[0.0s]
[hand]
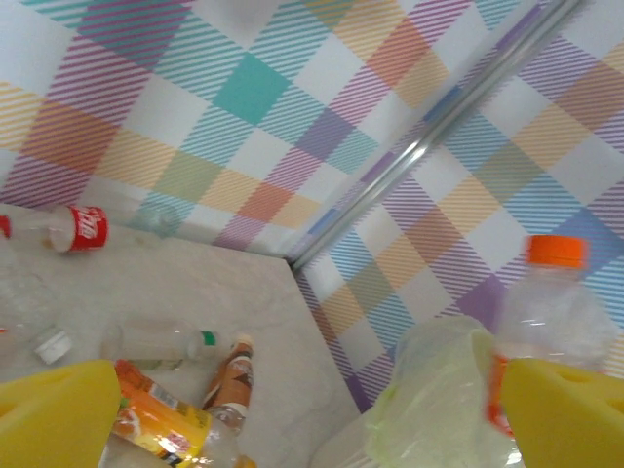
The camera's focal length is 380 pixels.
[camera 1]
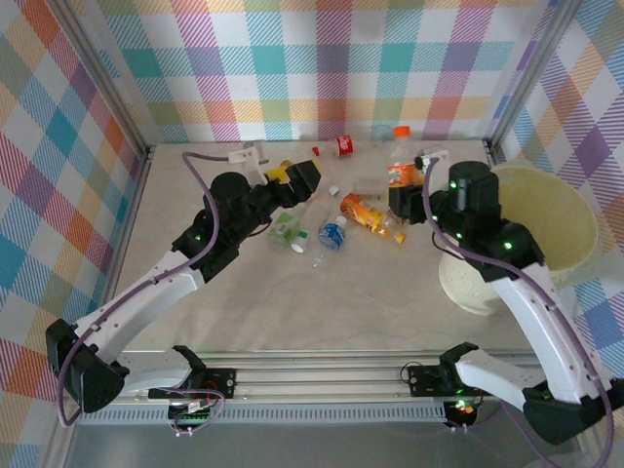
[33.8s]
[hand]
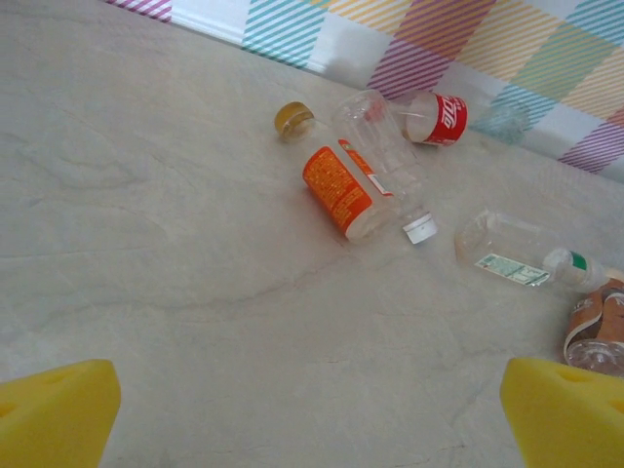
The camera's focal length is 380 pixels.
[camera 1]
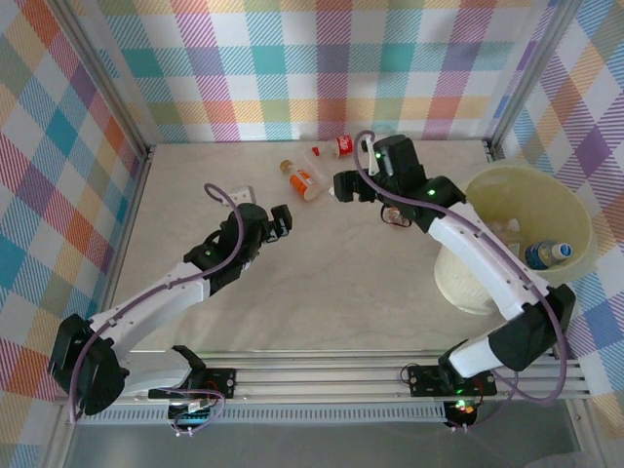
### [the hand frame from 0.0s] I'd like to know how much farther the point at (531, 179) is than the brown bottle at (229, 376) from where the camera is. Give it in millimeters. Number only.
170

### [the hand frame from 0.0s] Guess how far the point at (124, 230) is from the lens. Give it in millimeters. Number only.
619

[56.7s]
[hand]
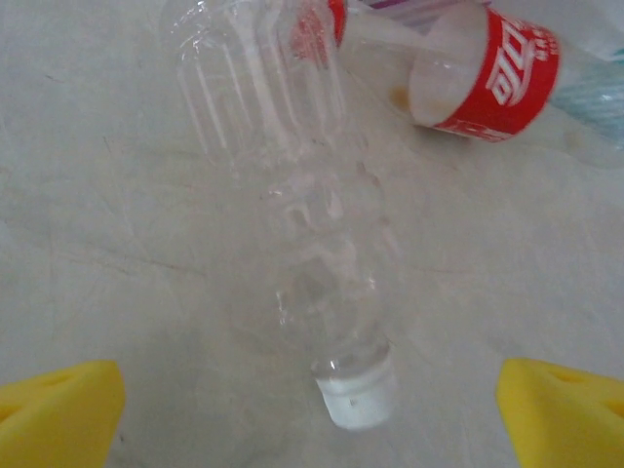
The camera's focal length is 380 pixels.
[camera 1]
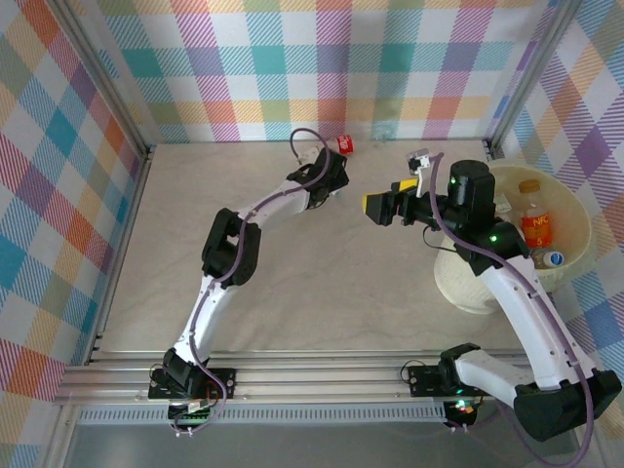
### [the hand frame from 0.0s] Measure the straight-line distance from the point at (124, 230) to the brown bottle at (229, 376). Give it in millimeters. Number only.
300

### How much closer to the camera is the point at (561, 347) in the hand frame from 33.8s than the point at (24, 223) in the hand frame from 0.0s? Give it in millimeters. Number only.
72

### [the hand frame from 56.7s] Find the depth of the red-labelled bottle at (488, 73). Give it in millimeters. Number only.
175

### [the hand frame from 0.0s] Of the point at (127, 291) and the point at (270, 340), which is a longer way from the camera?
point at (270, 340)

